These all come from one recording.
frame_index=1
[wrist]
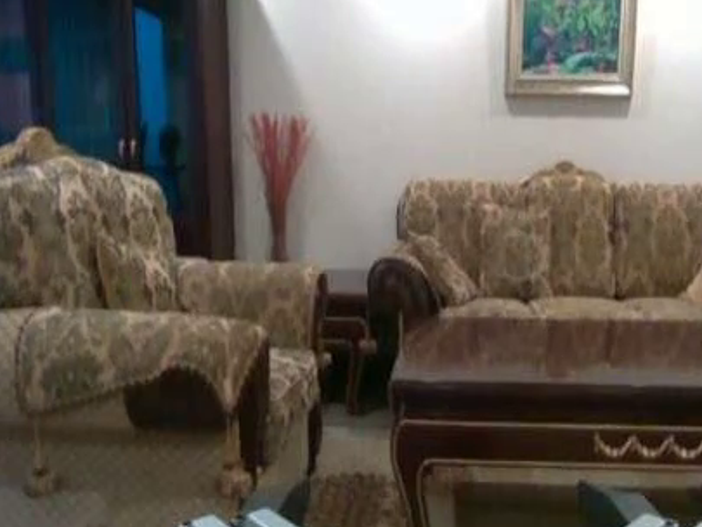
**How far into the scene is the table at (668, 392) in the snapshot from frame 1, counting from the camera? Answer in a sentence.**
In camera coordinates, the table at (668, 392) in the snapshot from frame 1 has a depth of 1.51 m.

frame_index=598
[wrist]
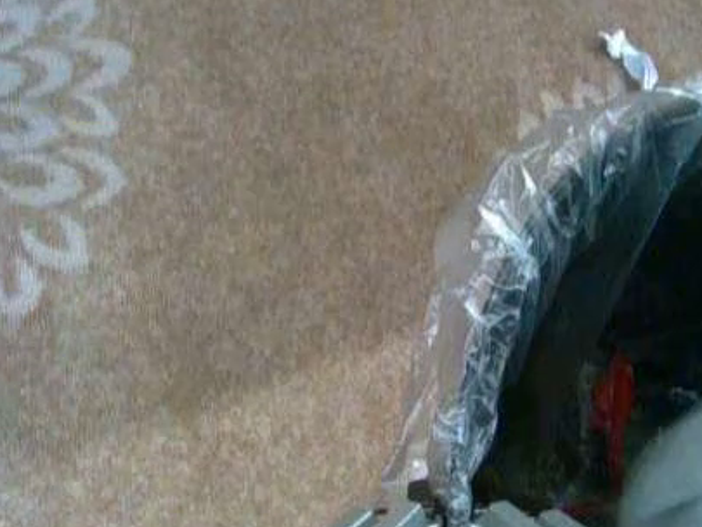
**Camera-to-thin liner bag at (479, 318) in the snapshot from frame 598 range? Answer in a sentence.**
Along the camera's viewing axis, the thin liner bag at (479, 318) in the snapshot from frame 598 is 0.16 m out.

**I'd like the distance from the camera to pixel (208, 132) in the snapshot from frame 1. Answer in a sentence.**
The depth at pixel (208, 132) in the snapshot from frame 1 is 3.47 m.

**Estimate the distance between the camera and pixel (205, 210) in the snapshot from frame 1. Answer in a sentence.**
From the lens, pixel (205, 210) in the snapshot from frame 1 is about 3.50 m away.

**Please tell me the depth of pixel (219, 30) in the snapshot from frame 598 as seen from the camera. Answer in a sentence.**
From where the picture was taken, pixel (219, 30) in the snapshot from frame 598 is about 0.57 m away.

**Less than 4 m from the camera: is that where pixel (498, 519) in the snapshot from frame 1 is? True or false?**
True.

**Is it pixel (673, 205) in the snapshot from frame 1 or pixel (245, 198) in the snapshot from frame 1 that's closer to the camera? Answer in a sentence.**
Of the two, pixel (673, 205) in the snapshot from frame 1 and pixel (245, 198) in the snapshot from frame 1, the one nearest the camera is pixel (673, 205) in the snapshot from frame 1.

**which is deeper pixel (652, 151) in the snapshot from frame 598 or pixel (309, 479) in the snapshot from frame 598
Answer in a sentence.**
Between pixel (652, 151) in the snapshot from frame 598 and pixel (309, 479) in the snapshot from frame 598, the one lying at greater depth is pixel (309, 479) in the snapshot from frame 598.

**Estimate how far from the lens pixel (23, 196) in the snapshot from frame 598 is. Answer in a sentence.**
Pixel (23, 196) in the snapshot from frame 598 appears at a camera distance of 0.49 m.

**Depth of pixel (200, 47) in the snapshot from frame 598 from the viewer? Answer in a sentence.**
Pixel (200, 47) in the snapshot from frame 598 is at a depth of 0.56 m.

